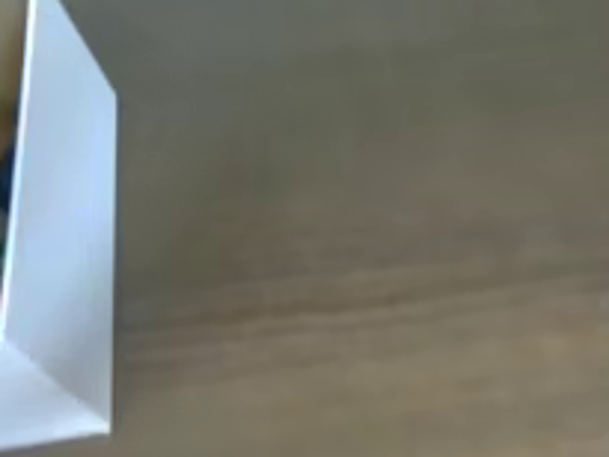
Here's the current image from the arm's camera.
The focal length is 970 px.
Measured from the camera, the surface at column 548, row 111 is 18.4 inches away.
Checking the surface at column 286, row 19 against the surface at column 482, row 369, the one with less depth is the surface at column 482, row 369.
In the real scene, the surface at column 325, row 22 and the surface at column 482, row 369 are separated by 8.6 inches, point to point.
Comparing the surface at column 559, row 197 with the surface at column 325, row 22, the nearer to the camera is the surface at column 559, row 197.
